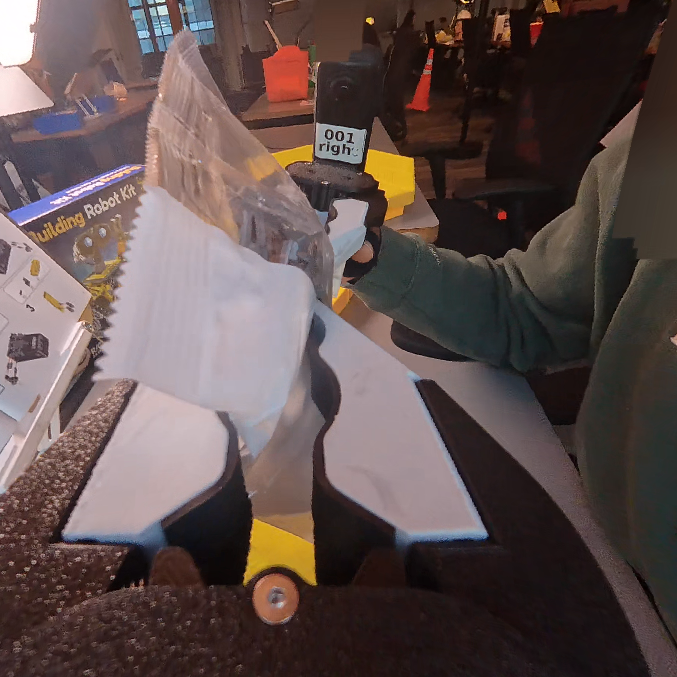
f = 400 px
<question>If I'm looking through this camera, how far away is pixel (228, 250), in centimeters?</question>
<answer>I'd say 9.3 centimeters.</answer>
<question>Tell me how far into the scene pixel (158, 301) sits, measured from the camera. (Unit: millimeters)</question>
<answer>About 77 millimeters.</answer>
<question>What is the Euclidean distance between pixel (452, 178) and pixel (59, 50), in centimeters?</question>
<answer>Somewhere around 326.2 centimeters.</answer>
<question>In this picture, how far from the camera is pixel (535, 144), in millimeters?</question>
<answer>Maybe 1289 millimeters.</answer>
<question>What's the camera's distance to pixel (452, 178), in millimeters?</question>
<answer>Around 3421 millimeters.</answer>
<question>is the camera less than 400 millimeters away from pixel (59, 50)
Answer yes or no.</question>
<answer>No.</answer>
